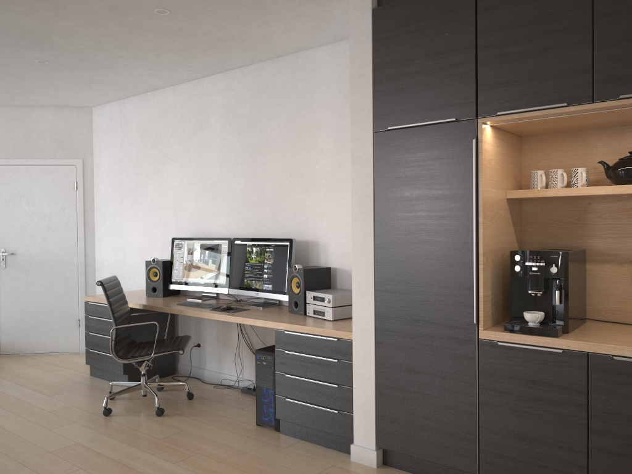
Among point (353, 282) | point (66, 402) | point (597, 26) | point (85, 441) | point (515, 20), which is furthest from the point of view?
point (66, 402)

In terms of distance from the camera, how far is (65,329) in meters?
6.01

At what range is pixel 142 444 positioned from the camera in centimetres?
347

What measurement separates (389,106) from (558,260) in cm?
119

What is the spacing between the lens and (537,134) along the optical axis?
3.06m

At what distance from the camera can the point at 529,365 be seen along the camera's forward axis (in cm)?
257

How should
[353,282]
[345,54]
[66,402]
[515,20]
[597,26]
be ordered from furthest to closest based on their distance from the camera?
1. [66,402]
2. [345,54]
3. [353,282]
4. [515,20]
5. [597,26]

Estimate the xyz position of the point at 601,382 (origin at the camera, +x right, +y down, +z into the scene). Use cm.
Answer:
(124, 64, 238)

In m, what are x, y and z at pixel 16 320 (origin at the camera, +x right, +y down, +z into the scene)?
(-3.26, 0.91, 5.95)

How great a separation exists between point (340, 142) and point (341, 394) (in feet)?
5.79

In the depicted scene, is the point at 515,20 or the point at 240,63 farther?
the point at 240,63

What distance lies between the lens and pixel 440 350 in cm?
285

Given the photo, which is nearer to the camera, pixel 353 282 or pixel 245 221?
pixel 353 282

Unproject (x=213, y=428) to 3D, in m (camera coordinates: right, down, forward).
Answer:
(-0.70, 1.31, 3.74)

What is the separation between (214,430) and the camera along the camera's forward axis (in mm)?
3700

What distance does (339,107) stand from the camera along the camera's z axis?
395 centimetres

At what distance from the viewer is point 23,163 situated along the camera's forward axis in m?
5.92

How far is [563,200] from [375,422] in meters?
1.62

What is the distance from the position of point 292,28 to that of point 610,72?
2.07 m

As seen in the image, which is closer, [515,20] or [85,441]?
[515,20]

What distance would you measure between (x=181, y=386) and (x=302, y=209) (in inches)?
75.7

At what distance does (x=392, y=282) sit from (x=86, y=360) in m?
3.37

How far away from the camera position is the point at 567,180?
3.00 meters
